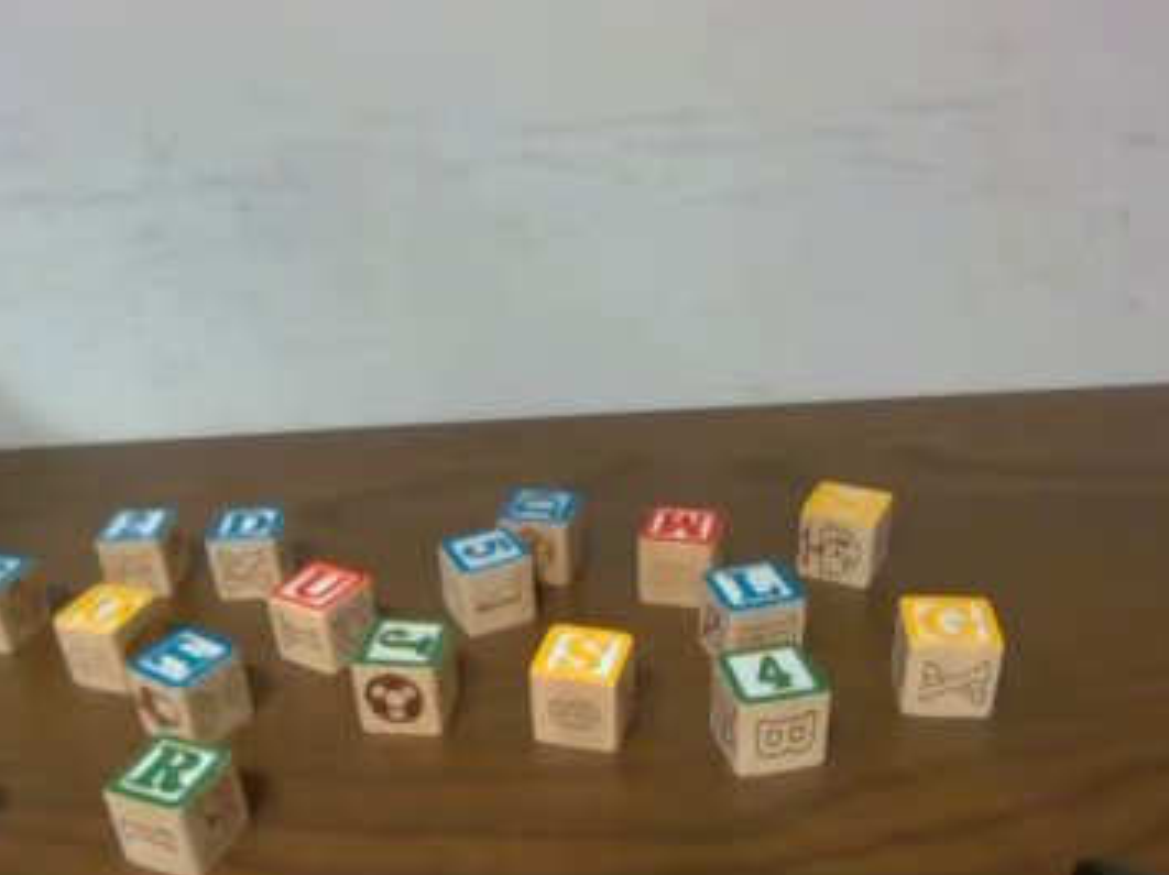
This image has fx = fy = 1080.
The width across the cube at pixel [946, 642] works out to 34 millimeters.
